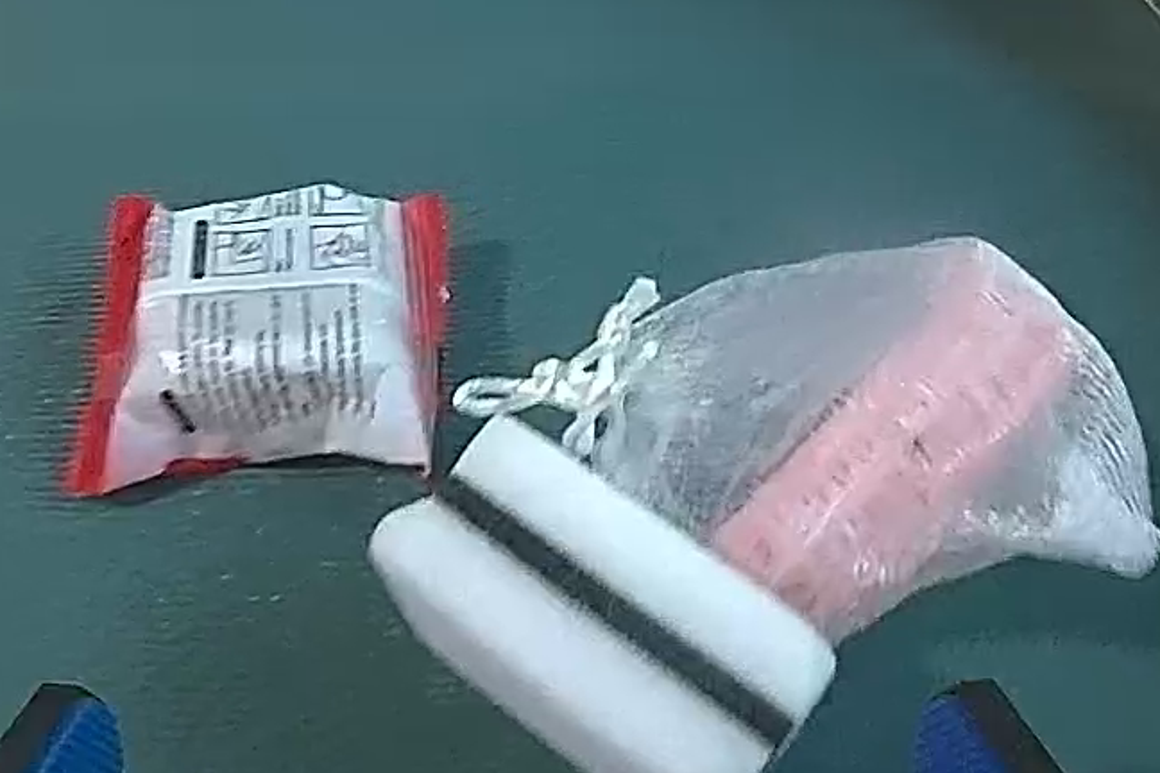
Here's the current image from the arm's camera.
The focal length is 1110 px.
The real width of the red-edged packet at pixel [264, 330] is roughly 6.8 cm.
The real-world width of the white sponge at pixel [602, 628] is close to 3.2 cm.
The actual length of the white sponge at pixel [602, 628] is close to 5.5 cm.
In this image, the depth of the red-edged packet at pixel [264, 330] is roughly 18.8 cm.
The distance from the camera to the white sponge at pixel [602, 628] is 13.4 cm.
